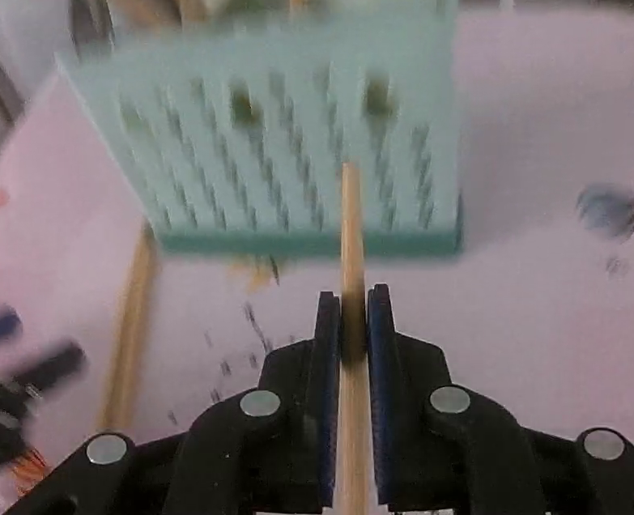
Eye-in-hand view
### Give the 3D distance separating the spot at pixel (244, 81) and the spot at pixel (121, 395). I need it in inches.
6.8 in

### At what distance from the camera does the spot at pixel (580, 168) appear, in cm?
27.8 cm

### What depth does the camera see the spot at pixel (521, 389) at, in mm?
208 mm

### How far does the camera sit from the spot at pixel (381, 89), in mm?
194 mm

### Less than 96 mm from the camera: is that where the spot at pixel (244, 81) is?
No

